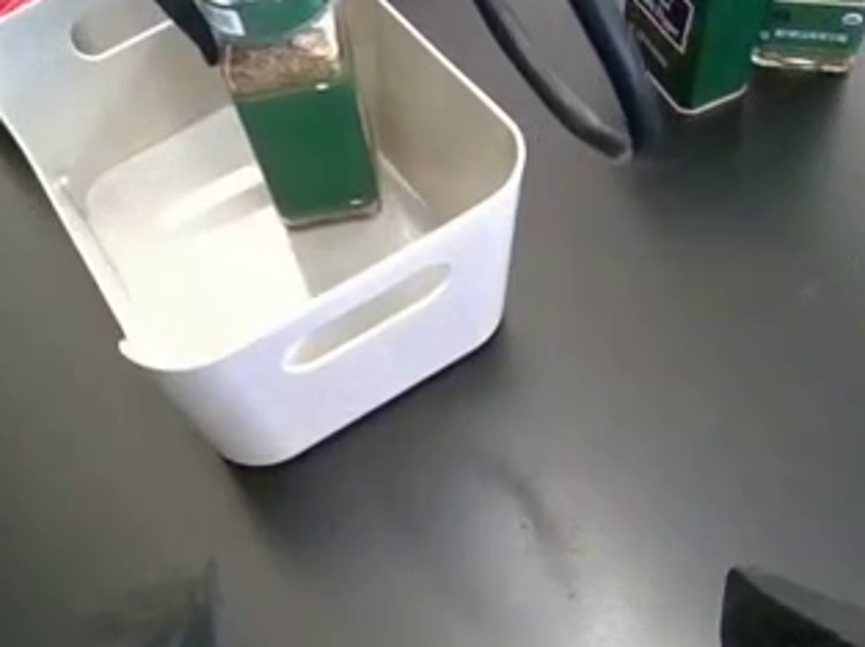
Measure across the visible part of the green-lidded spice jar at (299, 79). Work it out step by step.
Physical size ≈ 4.3 cm
Edges: (231, 90), (353, 71)
Size in the image = √((353 - 231)² + (90 - 71)²) = 123 px
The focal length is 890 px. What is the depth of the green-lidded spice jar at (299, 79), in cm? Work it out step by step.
Depth = focal length · physical size / size in the image = 890 · 4.3 / 123 = 31.1 cm
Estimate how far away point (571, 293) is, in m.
0.34
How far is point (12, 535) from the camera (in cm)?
33.0
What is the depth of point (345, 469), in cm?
32.2
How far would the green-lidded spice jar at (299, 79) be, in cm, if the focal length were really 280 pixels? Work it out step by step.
Depth = focal length · physical size / size in the image = 280 · 4.3 / 123 = 9.8 cm
